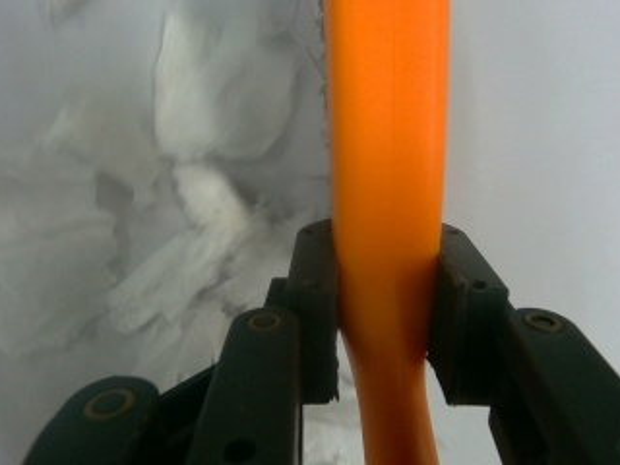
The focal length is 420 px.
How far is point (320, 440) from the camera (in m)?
0.171
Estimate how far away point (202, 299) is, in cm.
15.1
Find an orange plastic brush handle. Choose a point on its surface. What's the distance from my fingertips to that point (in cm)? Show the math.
Where the fingertips would meet: at (373, 256), depth ≈ 11.2 cm
Orange plastic brush handle: at (388, 33), depth ≈ 7.4 cm
Forward = object depth − fingertip depth = 7.4 − 11.2 = -3.8 cm
Right of the fingertips ≈ 0.0 cm
Down from the fingertips ≈ -4.2 cm
Straight-line distance = √(forward² + right² + down²) = √((-3.8)² + 0.0² + (-4.2)²) = 5.7 cm
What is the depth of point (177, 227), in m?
0.148
